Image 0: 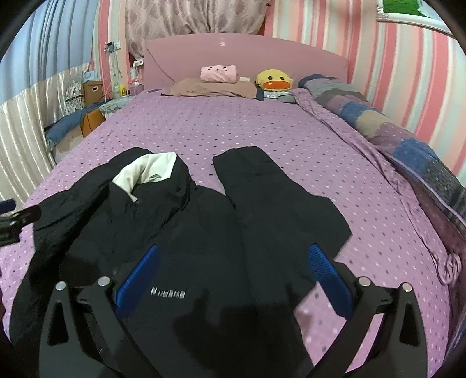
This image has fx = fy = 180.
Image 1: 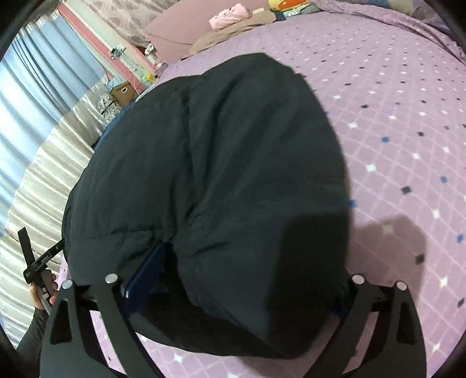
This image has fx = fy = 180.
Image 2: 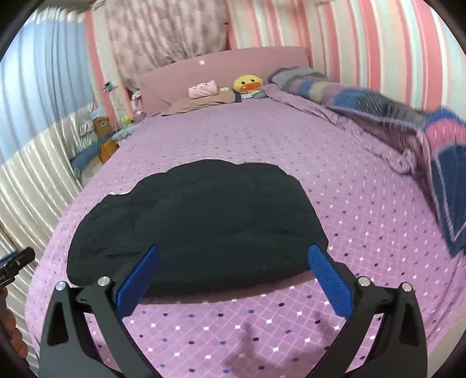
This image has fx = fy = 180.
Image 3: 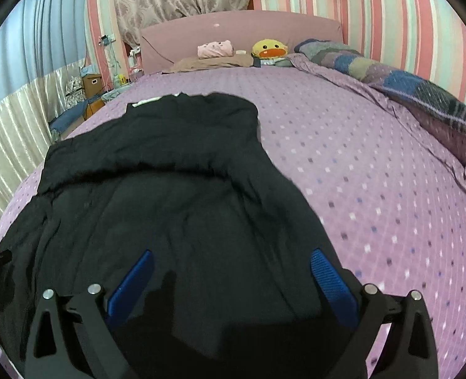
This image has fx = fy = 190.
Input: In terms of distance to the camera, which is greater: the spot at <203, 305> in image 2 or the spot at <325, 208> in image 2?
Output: It would be the spot at <325, 208> in image 2.
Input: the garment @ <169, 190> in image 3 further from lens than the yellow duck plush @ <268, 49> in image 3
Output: No
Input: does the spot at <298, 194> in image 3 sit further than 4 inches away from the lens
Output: Yes
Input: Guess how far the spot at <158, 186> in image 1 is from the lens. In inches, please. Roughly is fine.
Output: Looks like 5 inches.
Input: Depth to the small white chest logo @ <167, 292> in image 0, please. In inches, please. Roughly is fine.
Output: Approximately 9 inches.
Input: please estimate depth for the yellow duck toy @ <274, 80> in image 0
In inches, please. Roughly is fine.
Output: About 47 inches from the camera.
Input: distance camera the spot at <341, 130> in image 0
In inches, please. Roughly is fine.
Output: Its depth is about 30 inches.
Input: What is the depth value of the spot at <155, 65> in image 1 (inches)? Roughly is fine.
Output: It's roughly 54 inches from the lens.
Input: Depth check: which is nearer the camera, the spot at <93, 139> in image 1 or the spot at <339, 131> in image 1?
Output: The spot at <339, 131> in image 1.
